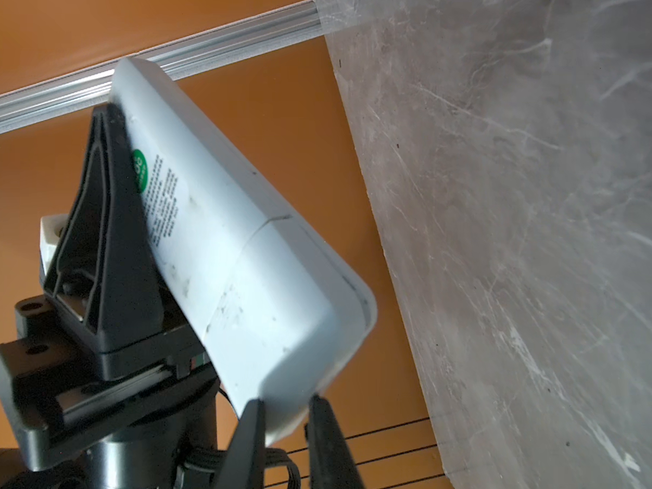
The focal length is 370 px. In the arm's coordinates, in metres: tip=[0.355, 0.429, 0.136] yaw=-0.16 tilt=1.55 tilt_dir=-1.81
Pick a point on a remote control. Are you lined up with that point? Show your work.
Remote control: at (228, 241)
Where the gripper would land if it went straight down: (283, 416)
Error right in the picture: about -0.039 m
Error up in the picture: about -0.021 m, ignoring height (the point only appears above the landing spot because of the viewpoint)
Picture right, in the arm's axes = (cos(yaw), sin(yaw)) = (cos(-0.16), sin(-0.16)) = (0.987, -0.159)
Picture up, in the arm's axes = (-sin(yaw), cos(yaw)) = (0.159, 0.987)
Move = error right * picture right + error up * picture up = -0.039 * (0.987, -0.159) + (-0.021) * (0.159, 0.987) = (-0.042, -0.015) m
New position = tip + move = (0.355, 0.429) + (-0.042, -0.015) = (0.313, 0.414) m
Distance to move = sqrt((-0.042)^2 + (-0.015)^2) = 0.045 m
Lined up (within 0.02 m)? 0.045 >= 0.02, so no
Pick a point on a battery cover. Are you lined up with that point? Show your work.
Battery cover: at (285, 309)
Where the gripper would land if it went straight down: (283, 416)
Error right in the picture: about -0.026 m
Error up in the picture: about -0.005 m, ignoring height (the point only appears above the landing spot because of the viewpoint)
Picture right, in the arm's axes = (cos(yaw), sin(yaw)) = (cos(-0.16), sin(-0.16)) = (0.987, -0.159)
Picture up, in the arm's axes = (-sin(yaw), cos(yaw)) = (0.159, 0.987)
Move = error right * picture right + error up * picture up = -0.026 * (0.987, -0.159) + (-0.005) * (0.159, 0.987) = (-0.026, -0.001) m
New position = tip + move = (0.355, 0.429) + (-0.026, -0.001) = (0.329, 0.428) m
Distance to move = sqrt((-0.026)^2 + (-0.001)^2) = 0.026 m
Lined up (within 0.02 m)? 0.026 >= 0.02, so no
